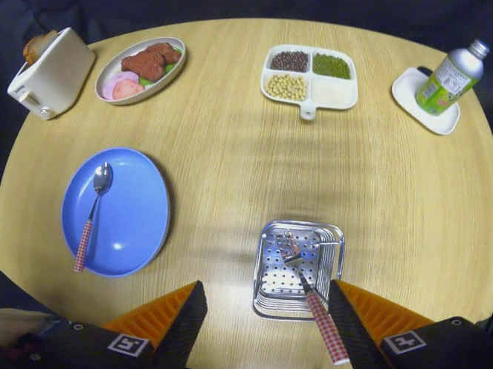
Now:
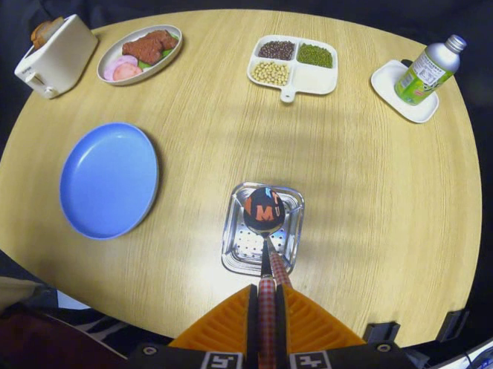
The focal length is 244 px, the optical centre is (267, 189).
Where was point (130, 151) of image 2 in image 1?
[136, 180]
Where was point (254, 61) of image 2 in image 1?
[267, 74]
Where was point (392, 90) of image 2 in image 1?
[414, 100]
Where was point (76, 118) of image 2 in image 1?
[76, 141]
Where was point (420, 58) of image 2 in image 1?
[443, 65]
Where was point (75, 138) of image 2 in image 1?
[75, 164]
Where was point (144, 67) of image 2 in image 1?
[146, 84]
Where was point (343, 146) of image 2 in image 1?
[370, 165]
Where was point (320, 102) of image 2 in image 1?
[342, 117]
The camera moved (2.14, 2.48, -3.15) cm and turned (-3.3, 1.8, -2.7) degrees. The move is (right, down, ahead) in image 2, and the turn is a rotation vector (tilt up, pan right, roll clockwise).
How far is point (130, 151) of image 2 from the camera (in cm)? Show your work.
Same point in image 1: (136, 180)
Lens distortion: too large to triangulate
Estimated depth ≈ 34.2 cm
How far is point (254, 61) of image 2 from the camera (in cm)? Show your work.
Same point in image 1: (267, 74)
Lens distortion: too large to triangulate
Estimated depth ≈ 36.9 cm
